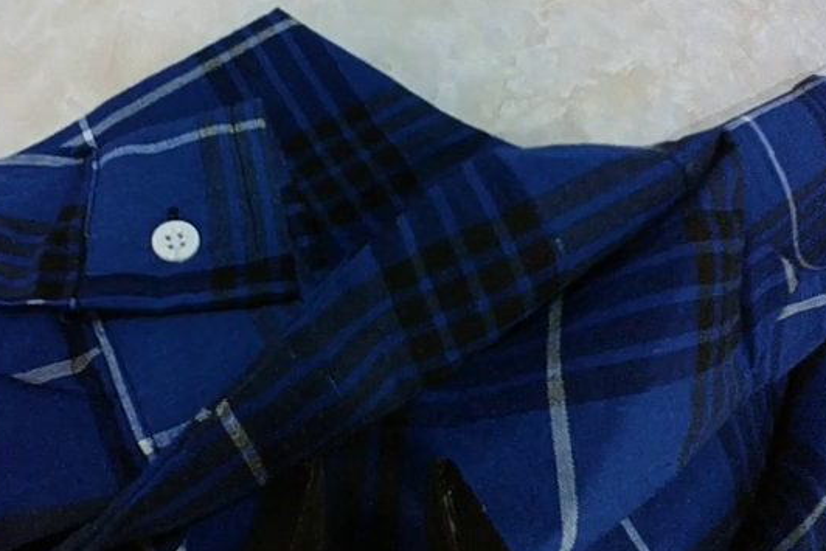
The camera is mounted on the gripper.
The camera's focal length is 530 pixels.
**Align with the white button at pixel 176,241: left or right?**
left

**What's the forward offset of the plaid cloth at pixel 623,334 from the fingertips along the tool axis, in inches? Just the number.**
1.0

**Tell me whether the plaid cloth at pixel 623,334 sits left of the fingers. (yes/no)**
No

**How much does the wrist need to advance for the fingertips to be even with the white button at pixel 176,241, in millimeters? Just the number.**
51

